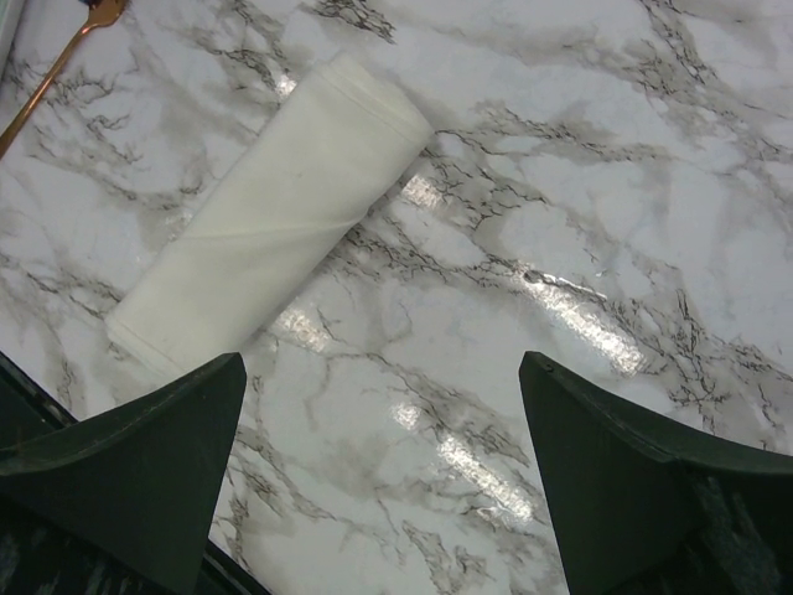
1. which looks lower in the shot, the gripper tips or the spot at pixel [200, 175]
the gripper tips
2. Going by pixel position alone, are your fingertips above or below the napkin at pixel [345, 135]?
below
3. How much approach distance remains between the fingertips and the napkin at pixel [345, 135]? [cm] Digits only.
20.1
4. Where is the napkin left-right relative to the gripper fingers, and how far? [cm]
2.8 to the left
